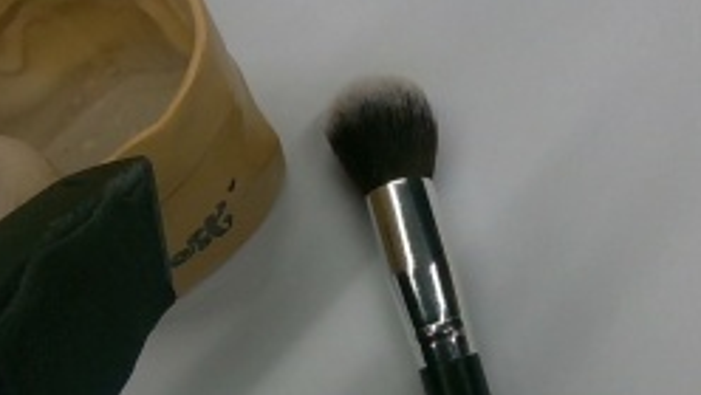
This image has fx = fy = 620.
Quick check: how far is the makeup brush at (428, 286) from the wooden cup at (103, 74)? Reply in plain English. Close to 4.4in.
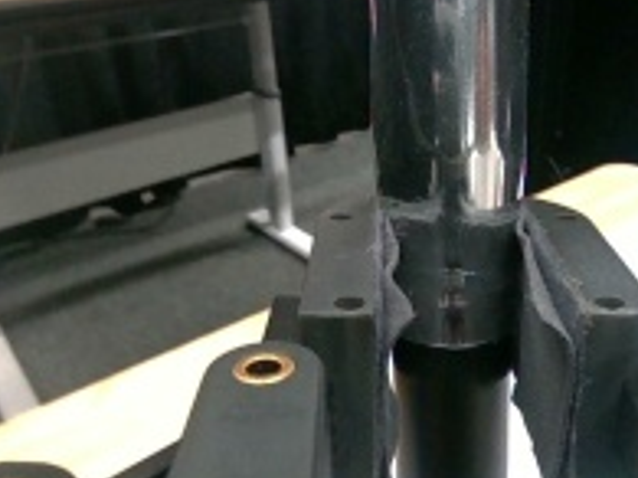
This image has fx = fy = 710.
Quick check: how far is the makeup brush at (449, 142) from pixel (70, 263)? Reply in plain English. Close to 76.9in.
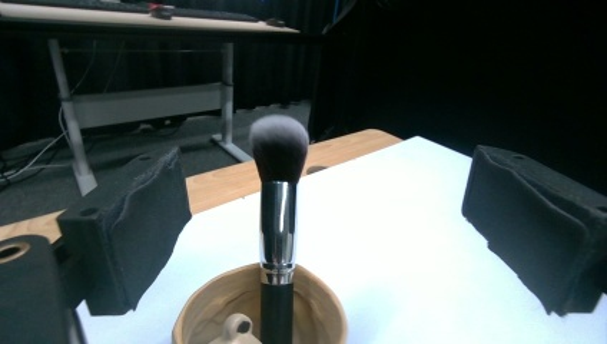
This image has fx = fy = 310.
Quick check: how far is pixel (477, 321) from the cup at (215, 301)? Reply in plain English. Close to 8.4in.
